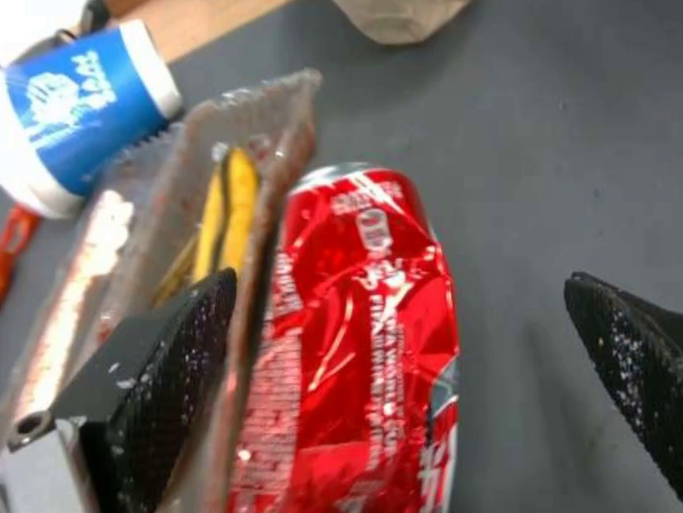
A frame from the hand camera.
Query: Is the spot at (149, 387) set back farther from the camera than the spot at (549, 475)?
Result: no
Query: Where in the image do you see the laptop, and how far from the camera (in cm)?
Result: no laptop in this image
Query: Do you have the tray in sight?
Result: yes
